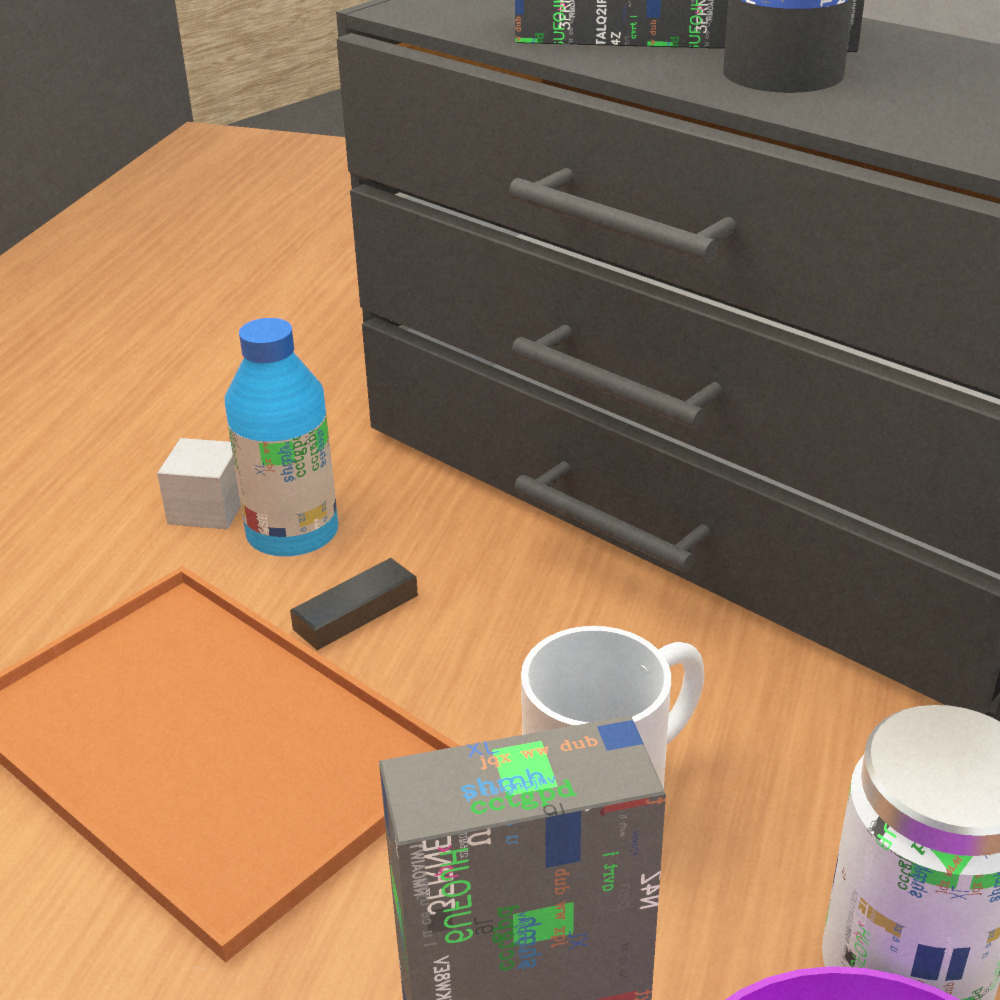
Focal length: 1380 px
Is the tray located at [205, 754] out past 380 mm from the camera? yes
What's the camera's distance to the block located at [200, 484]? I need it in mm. 847 mm.
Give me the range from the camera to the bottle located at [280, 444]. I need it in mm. 795 mm or so.
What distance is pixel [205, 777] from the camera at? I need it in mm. Somewhere near 689 mm.
